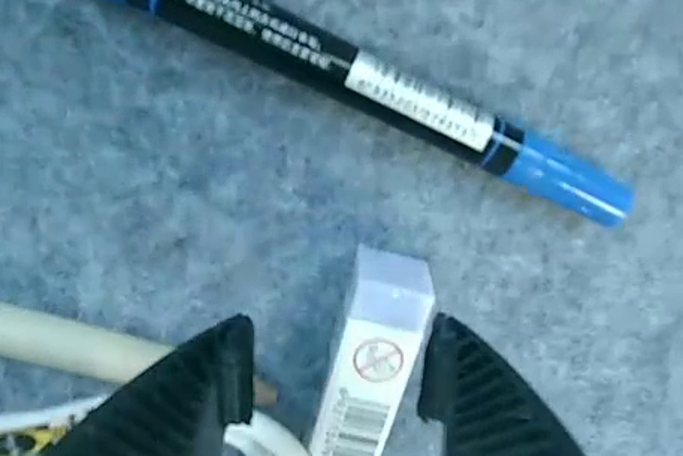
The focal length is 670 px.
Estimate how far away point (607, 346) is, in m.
0.151
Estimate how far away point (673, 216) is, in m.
0.139
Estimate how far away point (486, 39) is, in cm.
12.7
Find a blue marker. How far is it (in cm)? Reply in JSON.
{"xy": [260, 23], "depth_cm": 11.9}
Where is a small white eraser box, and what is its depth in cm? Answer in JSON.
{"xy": [371, 398], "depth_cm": 13.8}
